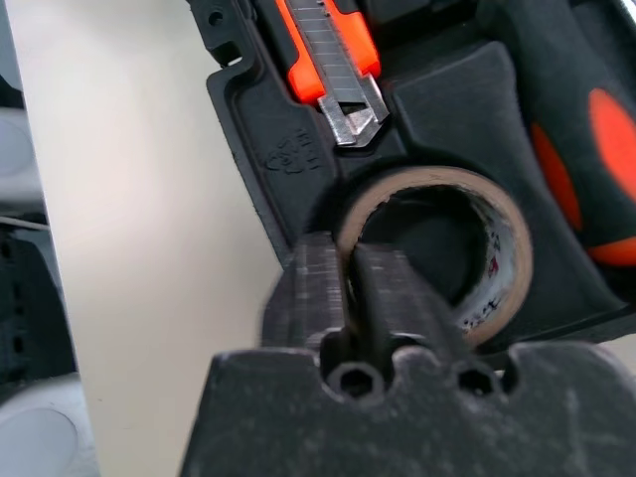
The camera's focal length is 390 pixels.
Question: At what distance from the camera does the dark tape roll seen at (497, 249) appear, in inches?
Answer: 3.9in

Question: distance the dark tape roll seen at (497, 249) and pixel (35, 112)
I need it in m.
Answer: 0.179m

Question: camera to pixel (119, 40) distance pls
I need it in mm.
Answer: 157mm

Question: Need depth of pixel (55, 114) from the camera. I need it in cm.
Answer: 15.7cm

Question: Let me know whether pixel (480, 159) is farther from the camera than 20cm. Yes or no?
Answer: no

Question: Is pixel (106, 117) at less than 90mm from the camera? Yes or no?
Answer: no

